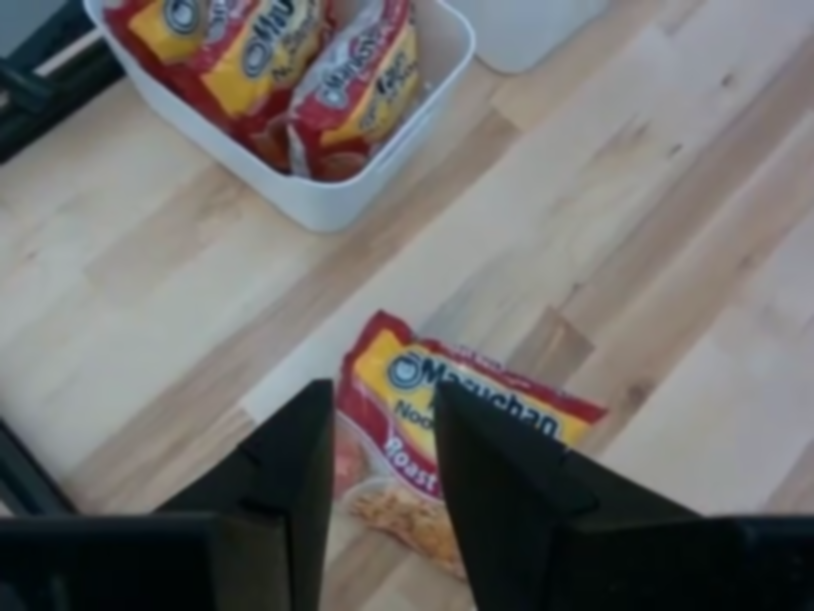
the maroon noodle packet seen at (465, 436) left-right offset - 0.4 inches right
